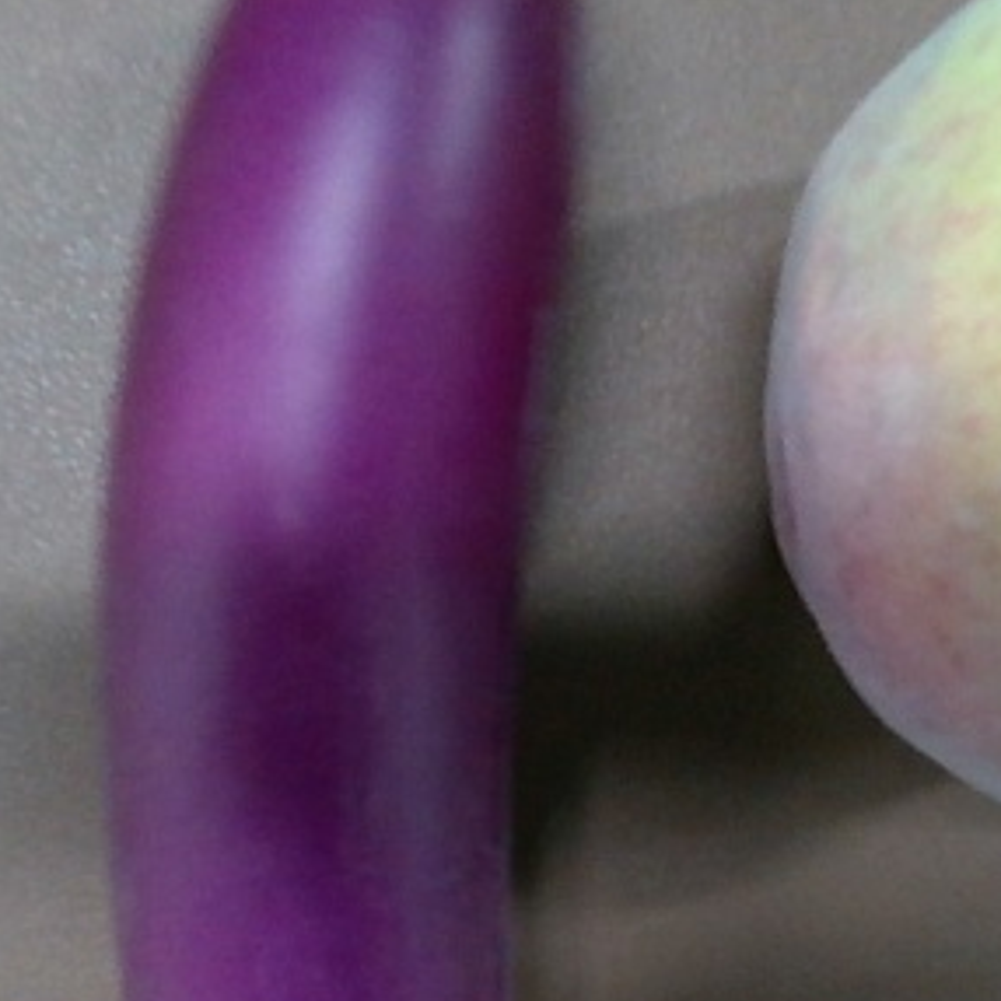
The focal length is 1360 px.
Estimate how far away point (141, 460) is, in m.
0.112
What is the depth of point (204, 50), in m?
0.114
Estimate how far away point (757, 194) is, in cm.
14.7
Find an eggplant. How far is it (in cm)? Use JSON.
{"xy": [358, 218], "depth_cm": 10.3}
